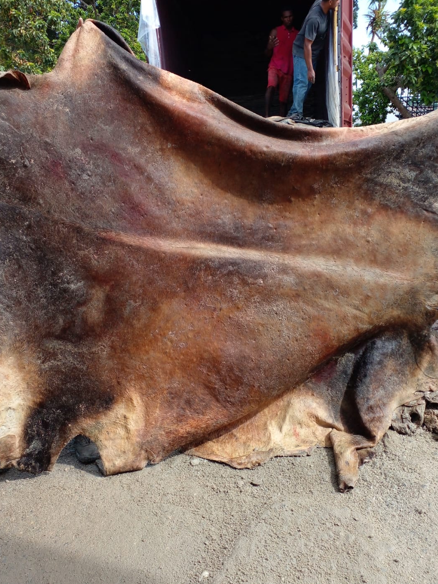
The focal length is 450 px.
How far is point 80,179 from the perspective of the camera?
165cm

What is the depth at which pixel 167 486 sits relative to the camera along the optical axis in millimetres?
1648

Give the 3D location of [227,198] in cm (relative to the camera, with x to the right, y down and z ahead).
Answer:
(3, -38, 182)

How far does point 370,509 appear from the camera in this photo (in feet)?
4.88

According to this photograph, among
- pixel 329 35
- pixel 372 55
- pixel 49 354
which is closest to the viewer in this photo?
pixel 49 354

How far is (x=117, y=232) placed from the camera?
1.69 m

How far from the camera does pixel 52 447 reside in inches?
63.5

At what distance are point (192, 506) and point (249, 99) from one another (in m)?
6.53

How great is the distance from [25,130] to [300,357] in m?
1.29

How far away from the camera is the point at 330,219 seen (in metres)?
1.82

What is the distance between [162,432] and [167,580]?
517 mm

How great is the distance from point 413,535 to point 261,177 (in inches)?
53.8

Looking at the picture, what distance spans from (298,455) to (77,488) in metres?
0.85

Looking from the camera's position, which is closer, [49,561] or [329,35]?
[49,561]

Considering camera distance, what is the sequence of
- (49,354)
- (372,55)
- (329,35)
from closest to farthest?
(49,354) → (329,35) → (372,55)

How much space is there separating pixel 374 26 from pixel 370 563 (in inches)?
775

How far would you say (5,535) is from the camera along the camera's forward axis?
1.45 meters

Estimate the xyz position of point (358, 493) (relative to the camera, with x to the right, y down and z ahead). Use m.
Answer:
(0.49, 0.72, 1.57)

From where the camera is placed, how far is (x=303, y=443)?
1.81m

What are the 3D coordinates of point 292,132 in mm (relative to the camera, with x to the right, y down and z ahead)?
(300, -650, 1842)

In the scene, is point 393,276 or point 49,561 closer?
point 49,561

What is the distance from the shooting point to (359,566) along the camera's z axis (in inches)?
50.4

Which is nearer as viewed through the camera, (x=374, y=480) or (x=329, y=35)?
(x=374, y=480)
